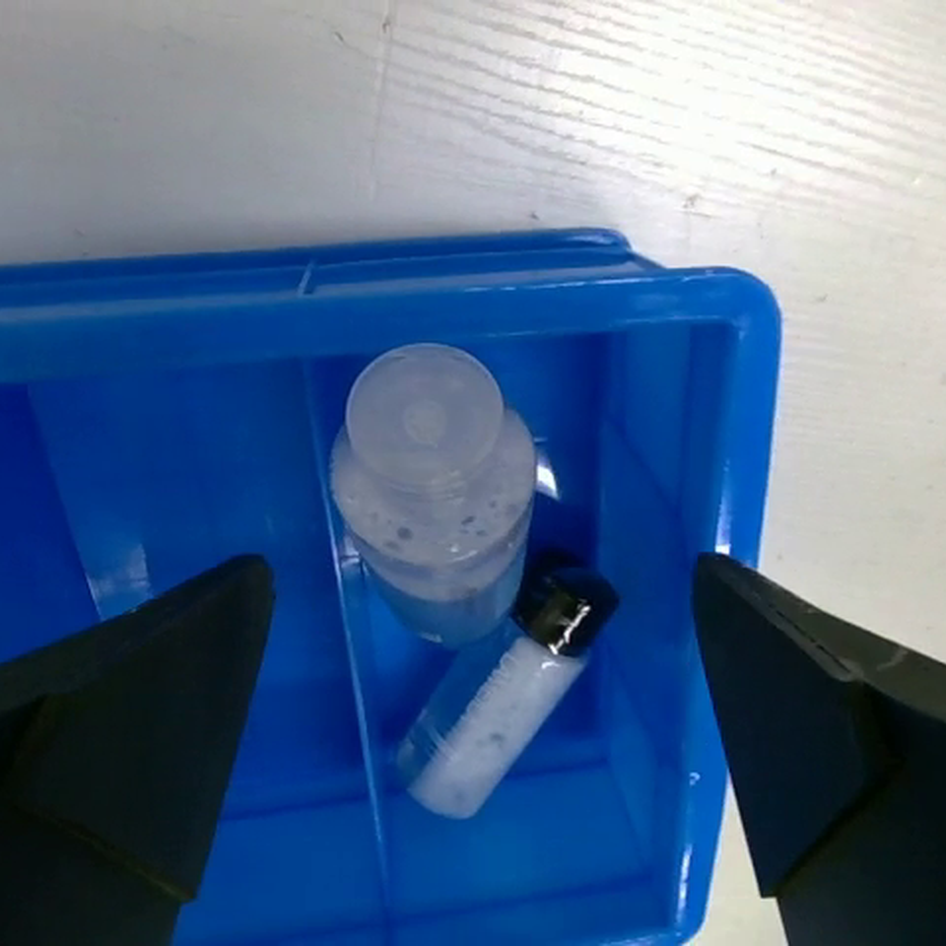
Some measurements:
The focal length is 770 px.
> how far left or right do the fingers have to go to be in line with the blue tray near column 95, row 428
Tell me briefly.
Looks like 10.8 cm left.
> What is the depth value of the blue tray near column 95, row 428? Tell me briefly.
That's 21.3 cm.
